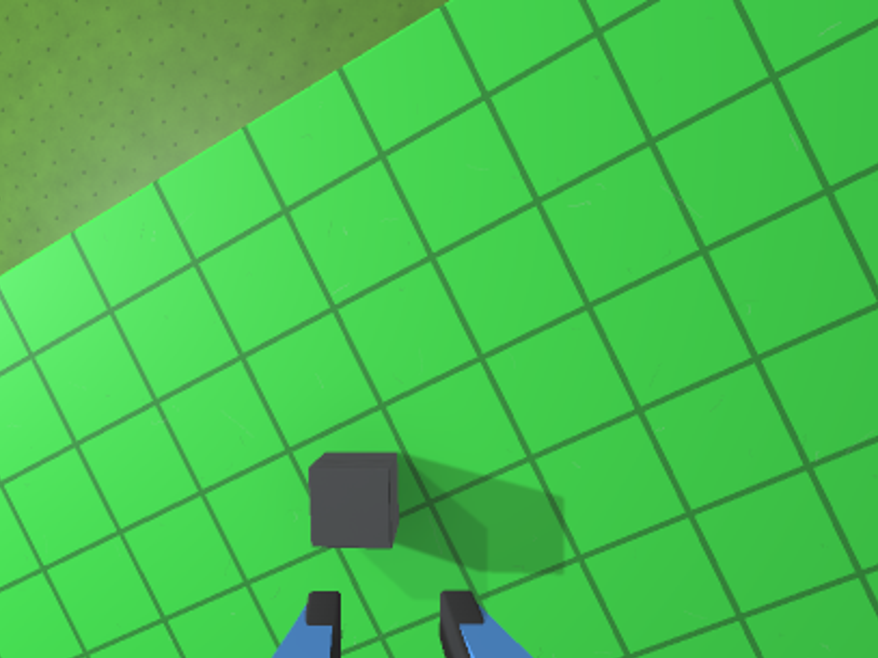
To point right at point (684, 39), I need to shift 13 centimetres to the right and 19 centimetres up.
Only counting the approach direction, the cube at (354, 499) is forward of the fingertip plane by 9 centimetres.
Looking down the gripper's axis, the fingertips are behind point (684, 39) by 10 centimetres.
